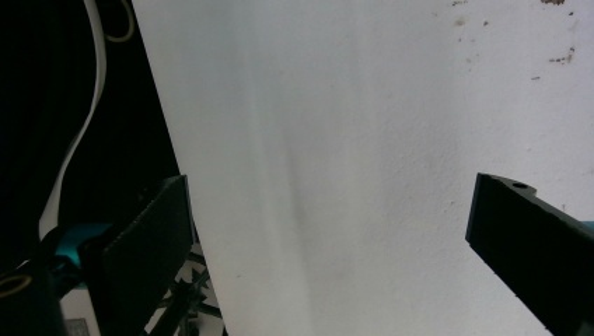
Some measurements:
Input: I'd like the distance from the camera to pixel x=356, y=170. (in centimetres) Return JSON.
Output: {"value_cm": 19.4}
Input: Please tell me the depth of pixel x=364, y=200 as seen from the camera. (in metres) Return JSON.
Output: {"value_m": 0.198}
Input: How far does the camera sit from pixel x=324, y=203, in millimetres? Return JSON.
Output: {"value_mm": 199}
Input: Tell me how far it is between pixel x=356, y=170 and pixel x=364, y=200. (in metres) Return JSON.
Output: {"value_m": 0.021}
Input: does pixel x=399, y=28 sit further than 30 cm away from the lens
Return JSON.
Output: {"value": false}
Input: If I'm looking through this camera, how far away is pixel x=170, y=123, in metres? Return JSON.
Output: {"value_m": 0.192}
